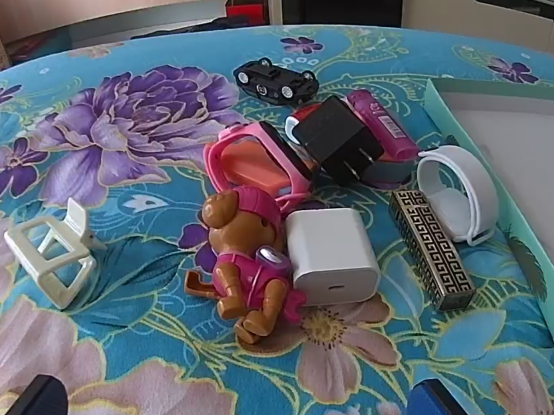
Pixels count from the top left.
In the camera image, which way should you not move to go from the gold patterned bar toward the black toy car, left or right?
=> right
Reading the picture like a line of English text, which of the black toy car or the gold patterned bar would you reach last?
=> the gold patterned bar
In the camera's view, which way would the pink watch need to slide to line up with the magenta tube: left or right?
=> right
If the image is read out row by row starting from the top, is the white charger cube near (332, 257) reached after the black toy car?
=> yes
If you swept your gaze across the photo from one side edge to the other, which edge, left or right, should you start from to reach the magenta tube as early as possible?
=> right
